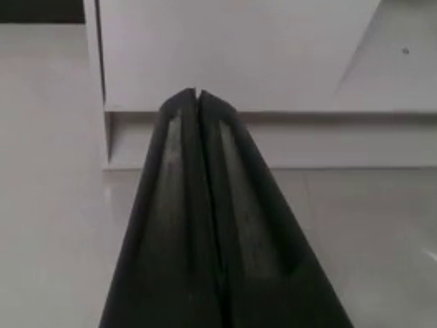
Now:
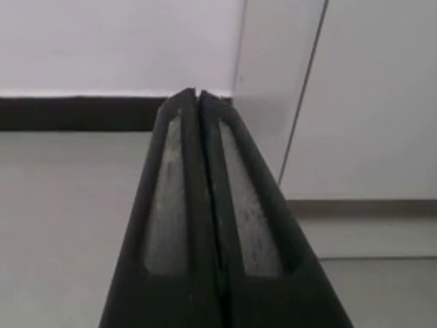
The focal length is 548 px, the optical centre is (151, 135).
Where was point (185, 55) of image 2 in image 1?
out of view
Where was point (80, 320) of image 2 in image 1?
out of view
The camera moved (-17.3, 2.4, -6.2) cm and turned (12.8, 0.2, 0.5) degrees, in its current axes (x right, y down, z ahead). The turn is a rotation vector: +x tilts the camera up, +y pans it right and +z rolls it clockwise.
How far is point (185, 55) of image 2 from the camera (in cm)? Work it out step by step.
Match in image 1: out of view, so can't triangulate
Estimated depth ≈ 70.6 cm
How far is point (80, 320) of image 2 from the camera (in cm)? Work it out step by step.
Match in image 1: out of view, so can't triangulate
Estimated depth ≈ 59.0 cm
